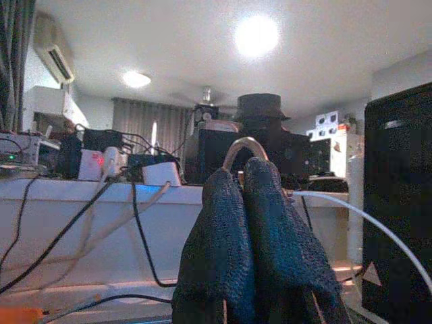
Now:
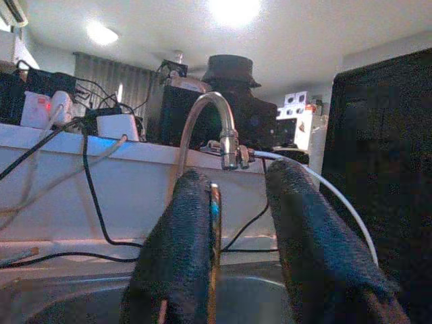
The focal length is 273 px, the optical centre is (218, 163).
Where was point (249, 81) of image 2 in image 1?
[279, 116]
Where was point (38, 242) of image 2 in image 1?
[95, 286]
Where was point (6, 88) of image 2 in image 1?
[67, 149]
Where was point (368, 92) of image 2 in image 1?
[403, 120]
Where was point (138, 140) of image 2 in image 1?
[180, 185]
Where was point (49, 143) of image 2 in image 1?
[104, 194]
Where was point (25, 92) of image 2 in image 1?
[82, 150]
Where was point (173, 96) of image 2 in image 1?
[208, 139]
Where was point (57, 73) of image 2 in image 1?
[107, 131]
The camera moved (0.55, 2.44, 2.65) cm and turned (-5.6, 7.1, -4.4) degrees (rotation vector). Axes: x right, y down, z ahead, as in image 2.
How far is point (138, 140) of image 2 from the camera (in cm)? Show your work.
Match in image 1: (180, 185)
Lens distortion: small
With the camera's turn undone = (180, 185) rotated by (5.6, -7.1, 4.4) degrees = (144, 154)
Shift in y = 154 - 140 = 14 px
Pixels from centre = 154 - 163 = -9 px
Depth = (focal length * move down - pixels from centre * move ahead) / shift = (273 * 2.44 - (-9) * 2.65) / 14 = (666.12 - (-23.85)) / 14 = 689.97 / 14 = 49.3 cm
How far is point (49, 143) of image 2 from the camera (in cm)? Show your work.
Match in image 1: (104, 194)
Lens distortion: small
With the camera's turn undone = (104, 194) rotated by (5.6, -7.1, 4.4) degrees = (61, 158)
Shift in y = 158 - 143 = 15 px
Pixels from centre = 158 - 163 = -5 px
Depth = (focal length * move down - pixels from centre * move ahead) / shift = (273 * 2.44 - (-5) * 2.65) / 15 = (666.12 - (-13.25)) / 15 = 679.37 / 15 = 45.3 cm
